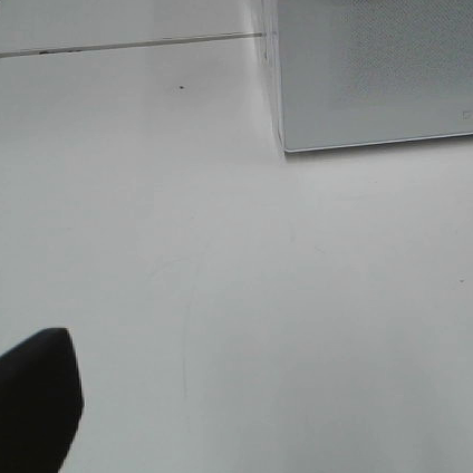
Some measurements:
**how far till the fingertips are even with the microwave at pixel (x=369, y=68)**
38.8 centimeters from the fingertips.

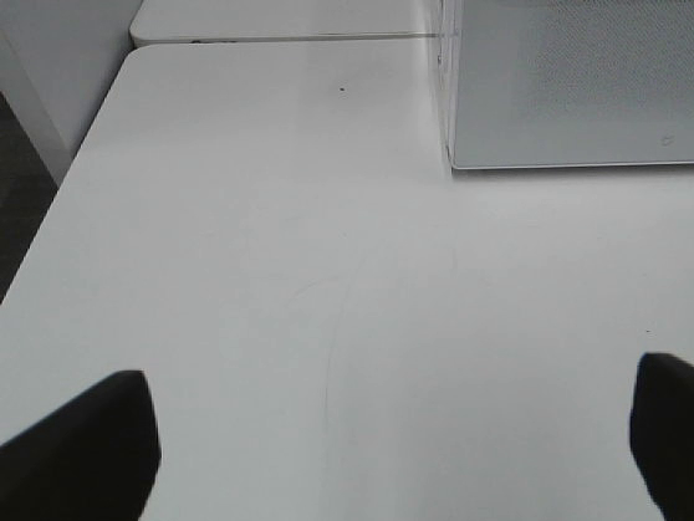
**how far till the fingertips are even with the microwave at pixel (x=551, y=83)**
37.3 centimeters from the fingertips.

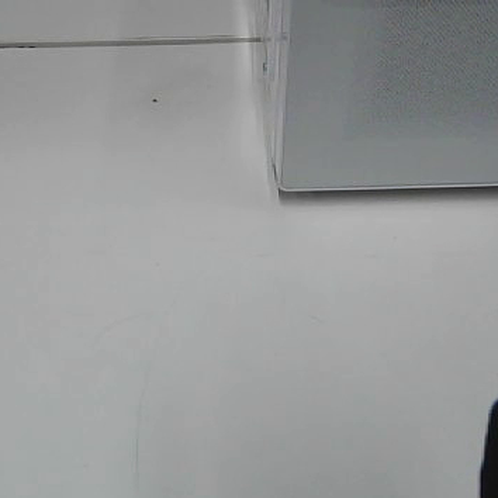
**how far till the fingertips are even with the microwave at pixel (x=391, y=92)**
37.2 centimeters from the fingertips.

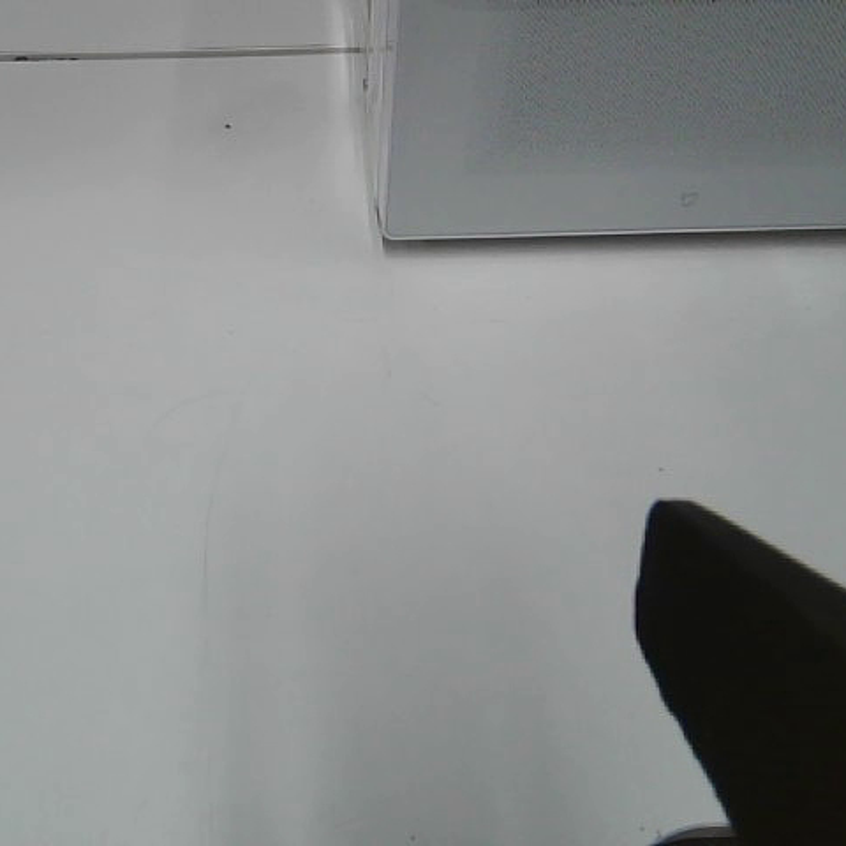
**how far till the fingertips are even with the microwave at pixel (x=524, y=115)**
37.2 centimeters from the fingertips.

